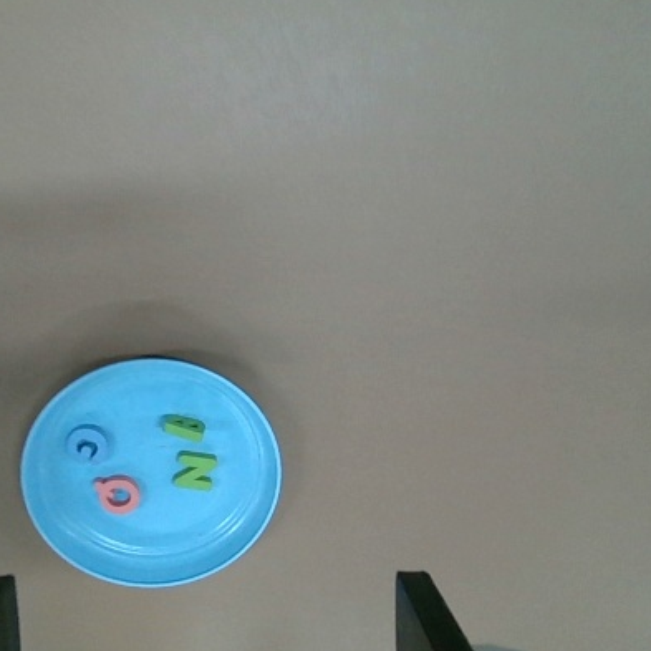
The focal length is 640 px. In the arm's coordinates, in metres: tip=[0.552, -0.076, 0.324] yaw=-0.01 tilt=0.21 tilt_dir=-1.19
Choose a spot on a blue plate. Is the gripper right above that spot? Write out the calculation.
Blue plate: pixel (151, 462)
Spot straight below the gripper: (193, 296)
Error right in the picture: about -0.037 m
Error up in the picture: about -0.133 m
Picture right, in the arm's axes = (cos(yaw), sin(yaw)) = (cos(-0.01), sin(-0.01)) = (1.000, -0.010)
Picture up, in the arm's axes = (-sin(yaw), cos(yaw)) = (0.010, 1.000)
Move = error right * picture right + error up * picture up = -0.037 * (1.000, -0.010) + (-0.133) * (0.010, 1.000) = (-0.038, -0.133) m
Goal = tip + move = (0.552, -0.076) + (-0.038, -0.133) = (0.514, -0.209) m
Distance to move = sqrt((-0.038)^2 + (-0.133)^2) = 0.138 m
Lined up (within 0.02 m)? 0.138 >= 0.02, so no
